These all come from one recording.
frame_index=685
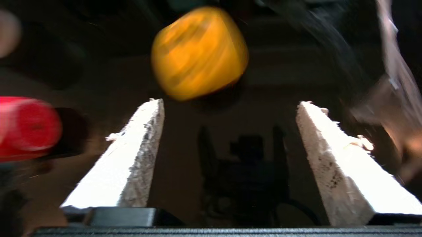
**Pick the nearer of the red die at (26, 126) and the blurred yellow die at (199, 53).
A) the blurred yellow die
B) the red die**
A

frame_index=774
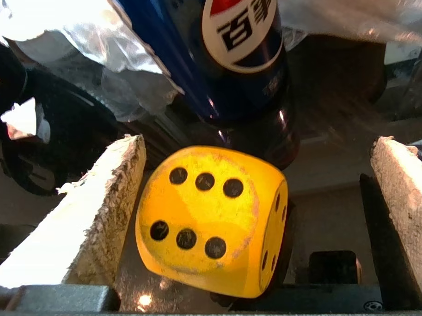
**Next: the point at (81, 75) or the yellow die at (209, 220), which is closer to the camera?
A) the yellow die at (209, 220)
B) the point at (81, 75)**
A

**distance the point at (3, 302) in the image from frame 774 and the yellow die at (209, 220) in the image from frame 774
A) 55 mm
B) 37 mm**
A

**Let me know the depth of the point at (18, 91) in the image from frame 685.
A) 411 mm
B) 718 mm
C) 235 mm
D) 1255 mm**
C

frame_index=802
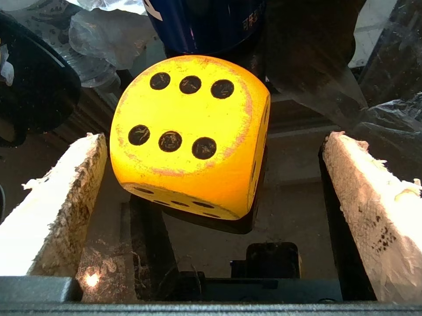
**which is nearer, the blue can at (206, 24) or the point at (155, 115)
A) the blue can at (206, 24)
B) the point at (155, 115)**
B

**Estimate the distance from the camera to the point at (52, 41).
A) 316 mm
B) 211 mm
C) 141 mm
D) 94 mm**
B

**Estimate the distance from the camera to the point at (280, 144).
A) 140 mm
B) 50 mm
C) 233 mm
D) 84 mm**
A

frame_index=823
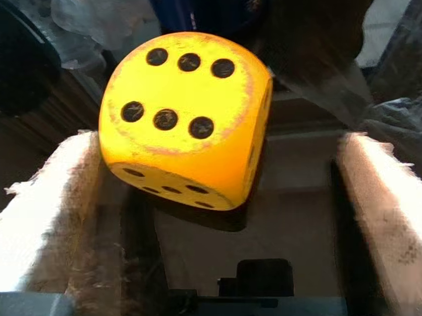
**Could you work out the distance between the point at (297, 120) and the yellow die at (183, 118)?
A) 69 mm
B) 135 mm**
A

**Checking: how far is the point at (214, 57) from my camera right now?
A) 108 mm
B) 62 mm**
A

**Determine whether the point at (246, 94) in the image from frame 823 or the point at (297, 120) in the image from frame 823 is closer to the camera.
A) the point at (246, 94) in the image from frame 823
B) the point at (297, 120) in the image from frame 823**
A

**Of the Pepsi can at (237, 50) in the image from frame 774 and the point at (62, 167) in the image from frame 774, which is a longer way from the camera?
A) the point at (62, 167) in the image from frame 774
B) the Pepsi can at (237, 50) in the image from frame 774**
A

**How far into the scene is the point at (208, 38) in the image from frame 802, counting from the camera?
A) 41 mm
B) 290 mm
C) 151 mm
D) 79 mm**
C

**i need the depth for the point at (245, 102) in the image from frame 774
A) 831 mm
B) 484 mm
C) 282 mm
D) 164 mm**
D

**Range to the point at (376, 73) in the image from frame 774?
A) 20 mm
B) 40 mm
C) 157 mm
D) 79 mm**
C

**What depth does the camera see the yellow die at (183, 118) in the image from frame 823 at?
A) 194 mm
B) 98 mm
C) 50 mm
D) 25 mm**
B

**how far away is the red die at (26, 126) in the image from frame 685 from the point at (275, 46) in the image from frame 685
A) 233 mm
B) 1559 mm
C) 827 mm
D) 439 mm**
A

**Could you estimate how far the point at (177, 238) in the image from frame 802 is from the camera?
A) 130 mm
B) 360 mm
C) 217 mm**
A

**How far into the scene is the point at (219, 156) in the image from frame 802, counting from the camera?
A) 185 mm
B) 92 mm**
B

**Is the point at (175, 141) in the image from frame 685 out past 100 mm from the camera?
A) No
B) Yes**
B

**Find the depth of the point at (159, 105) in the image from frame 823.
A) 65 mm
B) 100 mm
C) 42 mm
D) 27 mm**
B

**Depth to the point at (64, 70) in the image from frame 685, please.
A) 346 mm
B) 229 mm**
B

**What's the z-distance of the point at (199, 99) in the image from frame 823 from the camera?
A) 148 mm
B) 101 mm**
B

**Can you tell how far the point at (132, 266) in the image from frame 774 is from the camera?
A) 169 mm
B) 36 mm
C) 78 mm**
A

